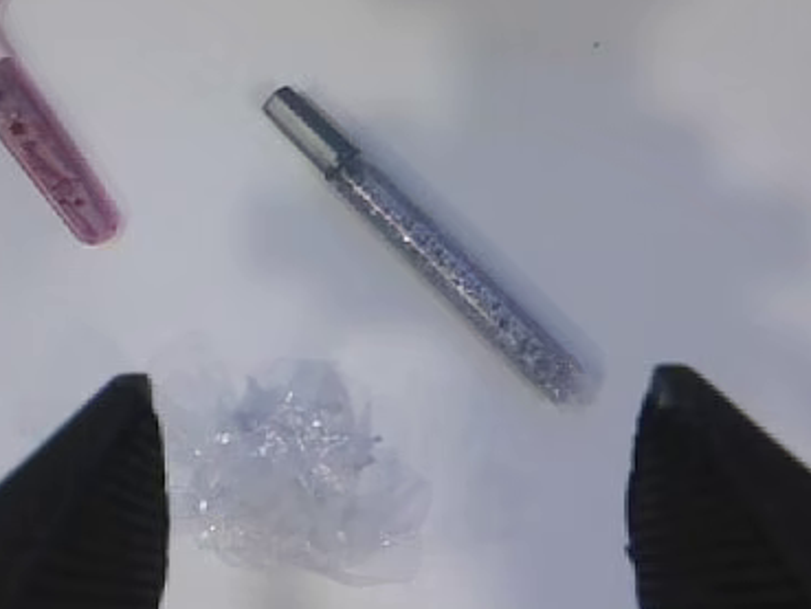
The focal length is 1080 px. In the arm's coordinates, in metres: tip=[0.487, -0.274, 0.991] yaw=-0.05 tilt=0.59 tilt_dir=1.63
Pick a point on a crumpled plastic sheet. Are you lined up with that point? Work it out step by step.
Crumpled plastic sheet: at (293, 475)
Going straight down, the gripper lands at: (429, 369)
Error right in the picture ~ -0.040 m
Error up in the picture ~ -0.031 m
Picture right, in the arm's axes = (cos(yaw), sin(yaw)) = (cos(-0.05), sin(-0.05)) = (0.999, -0.050)
Picture up, in the arm's axes = (-sin(yaw), cos(yaw)) = (0.050, 0.999)
Move = error right * picture right + error up * picture up = -0.040 * (0.999, -0.050) + (-0.031) * (0.050, 0.999) = (-0.042, -0.029) m
Target = tip + move = (0.487, -0.274) + (-0.042, -0.029) = (0.445, -0.303) m
Distance to move = sqrt((-0.042)**2 + (-0.029)**2) = 0.051 m
Lined up (within 0.02 m)? 0.051 >= 0.02, so no
